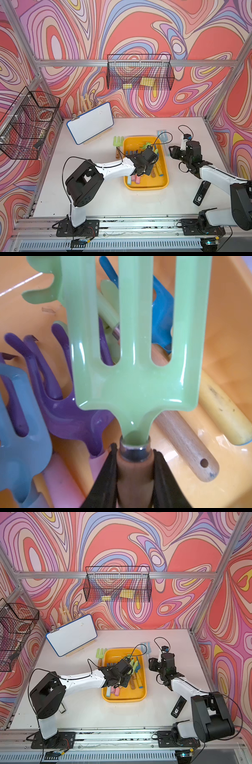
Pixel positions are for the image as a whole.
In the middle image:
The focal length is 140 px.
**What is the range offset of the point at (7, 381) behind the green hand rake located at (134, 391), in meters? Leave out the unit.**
0.049

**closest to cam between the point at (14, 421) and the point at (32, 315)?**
point at (14, 421)

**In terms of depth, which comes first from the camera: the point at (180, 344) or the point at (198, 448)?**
point at (180, 344)

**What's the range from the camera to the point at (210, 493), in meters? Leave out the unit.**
0.138

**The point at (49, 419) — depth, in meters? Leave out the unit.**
0.126

